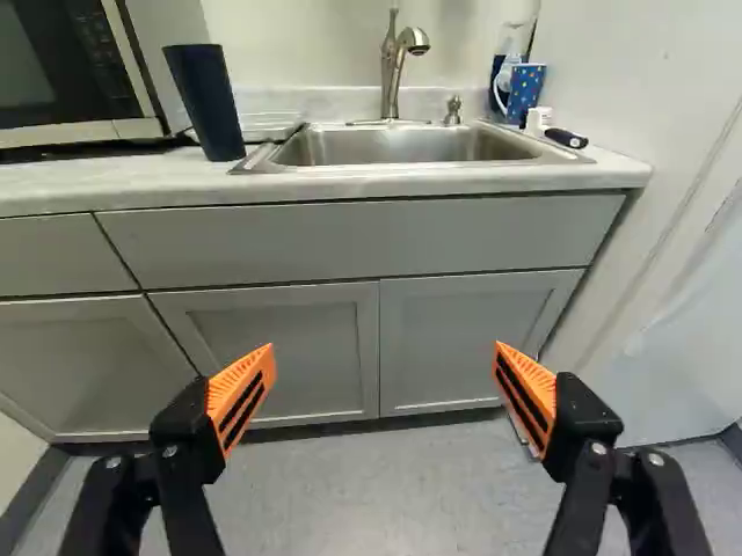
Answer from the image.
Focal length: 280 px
Suppose a cable pulls the patterned blue cup at column 524, row 89 and the tall dark cup at column 208, row 102 toward the lens at the same speed. Does the patterned blue cup at column 524, row 89 arrive first?
no
Hit the tall dark cup at column 208, row 102 sideways toward the nearest side edge of the frame. Which way is that, right or left?
left
If this photo were flipped left to right, would the patterned blue cup at column 524, row 89 appear to the left or right of the faucet?
left
Pulled directly away from the camera, would the patterned blue cup at column 524, row 89 lead the way ahead of the tall dark cup at column 208, row 102?
yes
Shifting the patterned blue cup at column 524, row 89 which way, right or left in the camera view, would widen the horizontal gap between it and the tall dark cup at column 208, row 102?
right
